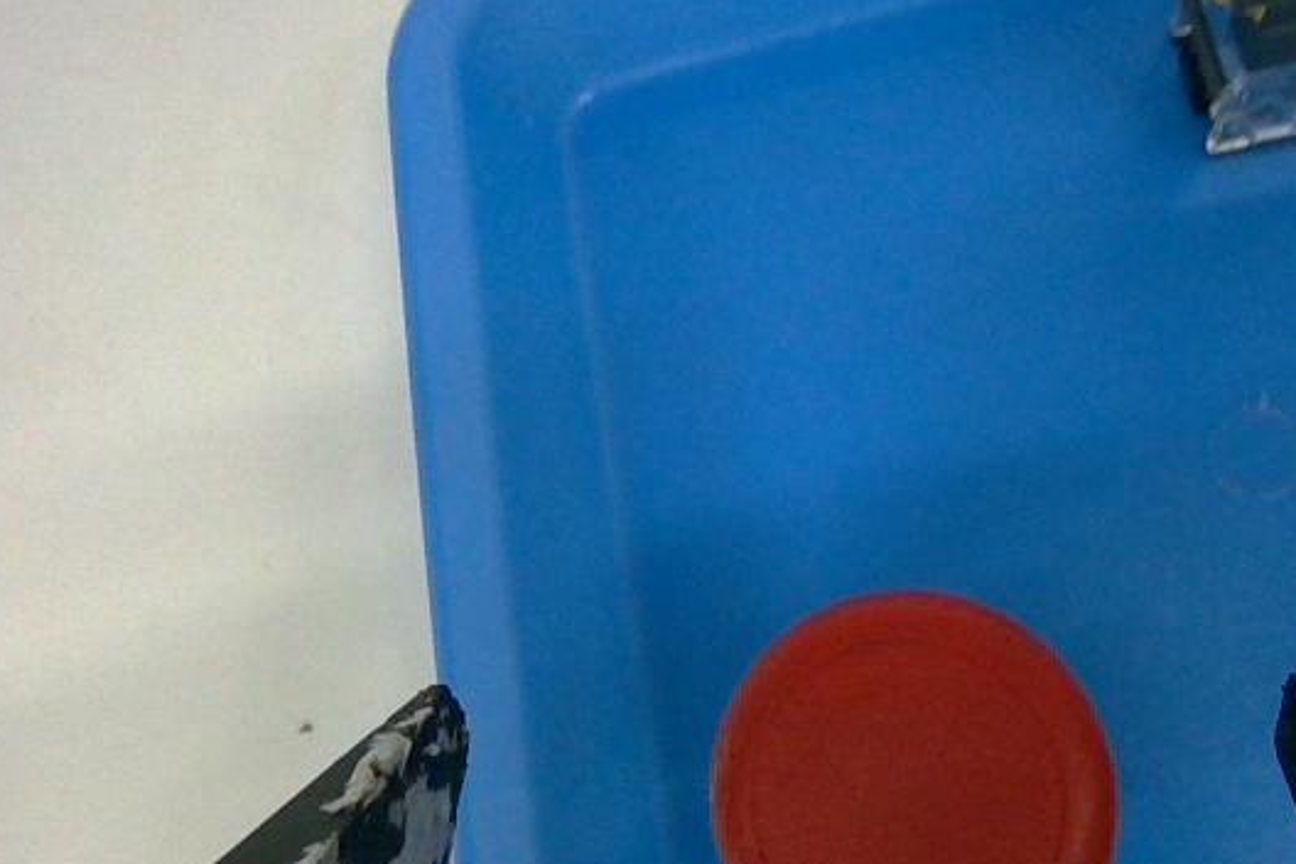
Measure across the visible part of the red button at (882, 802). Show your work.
True span ≈ 3.7 cm
Edge pixels: (713, 802), (1118, 802)
Apparent span = 1118 - 713 = 405 px
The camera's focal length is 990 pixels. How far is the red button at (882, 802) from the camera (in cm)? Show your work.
Distance from the camera = focal length × true span / apparent span = 990 × 3.7 / 405 = 9.0 cm
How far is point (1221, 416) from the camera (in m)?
0.166
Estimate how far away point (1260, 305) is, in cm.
17.0
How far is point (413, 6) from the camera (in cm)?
17.6
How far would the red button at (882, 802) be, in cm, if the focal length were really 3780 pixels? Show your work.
Distance from the camera = focal length × true span / apparent span = 3780 × 3.7 / 405 = 34.5 cm
